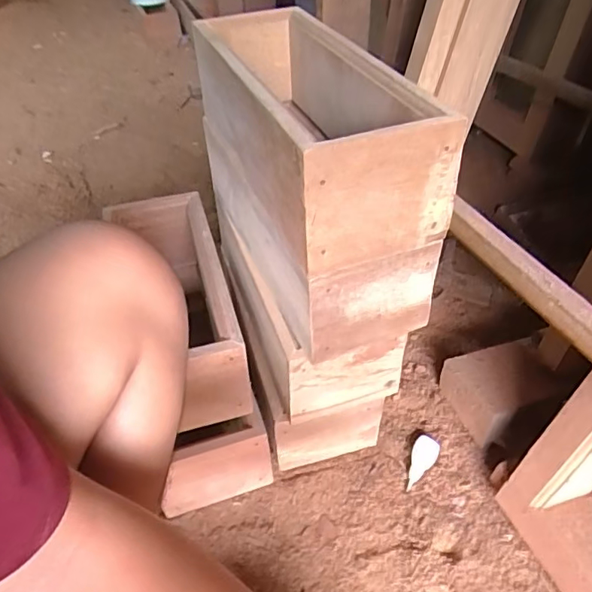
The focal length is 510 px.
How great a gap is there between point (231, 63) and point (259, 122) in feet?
0.29

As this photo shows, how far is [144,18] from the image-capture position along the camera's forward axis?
83.46 inches

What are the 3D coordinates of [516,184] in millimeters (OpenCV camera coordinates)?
(508, -256, 1147)

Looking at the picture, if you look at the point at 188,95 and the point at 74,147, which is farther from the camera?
the point at 188,95

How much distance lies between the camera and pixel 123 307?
0.39 m

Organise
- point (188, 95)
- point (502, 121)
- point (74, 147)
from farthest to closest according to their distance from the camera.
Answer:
point (188, 95), point (74, 147), point (502, 121)

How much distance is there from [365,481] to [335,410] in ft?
0.45

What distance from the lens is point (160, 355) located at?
1.334 feet

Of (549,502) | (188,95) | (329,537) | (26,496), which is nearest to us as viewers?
(26,496)

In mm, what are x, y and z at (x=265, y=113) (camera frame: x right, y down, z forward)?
(-27, -161, 445)

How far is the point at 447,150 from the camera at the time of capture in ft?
1.34

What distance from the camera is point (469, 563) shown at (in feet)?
2.05

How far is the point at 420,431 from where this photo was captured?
0.75m

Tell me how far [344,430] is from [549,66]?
81.4 centimetres

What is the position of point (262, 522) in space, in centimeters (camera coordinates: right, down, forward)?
(-4.5, 30.0, 67.5)

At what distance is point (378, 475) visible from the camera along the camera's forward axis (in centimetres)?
71.5

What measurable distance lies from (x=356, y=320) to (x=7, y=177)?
1.16 m

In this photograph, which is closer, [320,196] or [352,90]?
[320,196]

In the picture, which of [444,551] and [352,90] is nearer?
[352,90]

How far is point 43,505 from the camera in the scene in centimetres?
27.2

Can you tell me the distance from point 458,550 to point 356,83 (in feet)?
1.87

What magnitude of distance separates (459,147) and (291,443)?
1.456ft

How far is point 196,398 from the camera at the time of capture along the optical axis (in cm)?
60.2
